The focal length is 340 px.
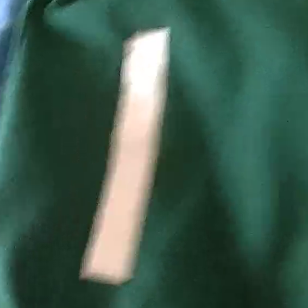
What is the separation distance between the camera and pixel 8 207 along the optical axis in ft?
0.57

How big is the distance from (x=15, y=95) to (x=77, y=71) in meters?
0.04

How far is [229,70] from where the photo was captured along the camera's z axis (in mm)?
188

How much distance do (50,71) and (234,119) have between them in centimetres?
12.2

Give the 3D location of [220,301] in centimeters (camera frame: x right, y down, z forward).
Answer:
(3.3, 7.0, 14.5)

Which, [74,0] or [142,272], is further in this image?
[74,0]

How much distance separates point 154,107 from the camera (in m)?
0.20

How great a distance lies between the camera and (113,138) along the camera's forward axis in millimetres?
192

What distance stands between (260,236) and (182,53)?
117mm

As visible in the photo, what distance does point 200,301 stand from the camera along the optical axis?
0.14 meters

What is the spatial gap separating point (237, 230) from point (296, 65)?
99mm

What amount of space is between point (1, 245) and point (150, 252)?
3.30 inches

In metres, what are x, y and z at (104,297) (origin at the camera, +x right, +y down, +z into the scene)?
(-0.025, 0.072, 0.153)

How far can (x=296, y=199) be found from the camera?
6.36 inches

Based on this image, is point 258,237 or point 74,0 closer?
point 258,237

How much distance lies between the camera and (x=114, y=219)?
17.2cm

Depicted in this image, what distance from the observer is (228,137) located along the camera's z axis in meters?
0.18

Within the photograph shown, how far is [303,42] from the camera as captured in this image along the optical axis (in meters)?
0.17

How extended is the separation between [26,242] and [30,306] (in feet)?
0.11

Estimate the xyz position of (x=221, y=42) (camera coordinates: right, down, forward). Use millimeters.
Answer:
(40, -69, 191)
